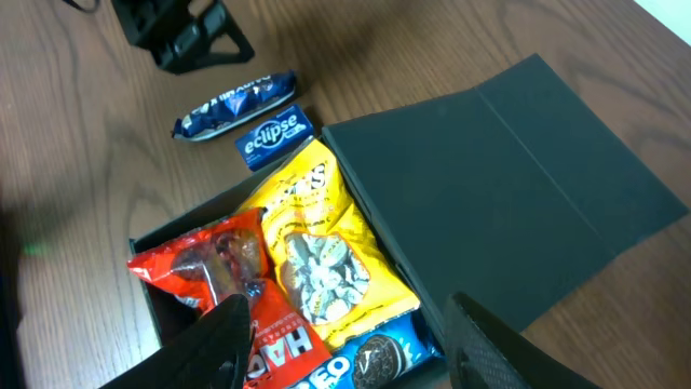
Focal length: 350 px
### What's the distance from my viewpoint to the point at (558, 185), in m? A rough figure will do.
Approximately 0.32 m

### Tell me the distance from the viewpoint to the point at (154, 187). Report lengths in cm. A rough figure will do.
Approximately 38 cm

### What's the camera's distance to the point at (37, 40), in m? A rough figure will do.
Approximately 0.48 m

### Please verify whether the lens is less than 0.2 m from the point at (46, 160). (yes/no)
No

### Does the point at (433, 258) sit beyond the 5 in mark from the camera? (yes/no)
Yes

